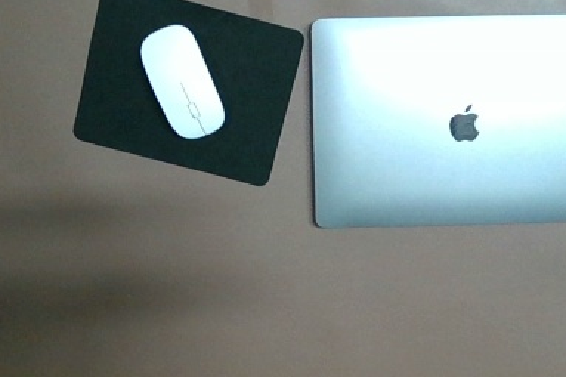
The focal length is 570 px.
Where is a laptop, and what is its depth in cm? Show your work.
Position in the image: (451, 120)
Endpoints: (462, 16), (466, 224)
Apparent span = √((466 - 462)² + (224 - 16)²) = 208 px
Real span ≈ 21.1 cm
Distance from the camera = focal length · real span / apparent span = 570 · 21.1 / 208 = 57.8 cm
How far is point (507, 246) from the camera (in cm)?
60.9
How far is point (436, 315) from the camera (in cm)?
62.2
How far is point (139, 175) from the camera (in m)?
0.594
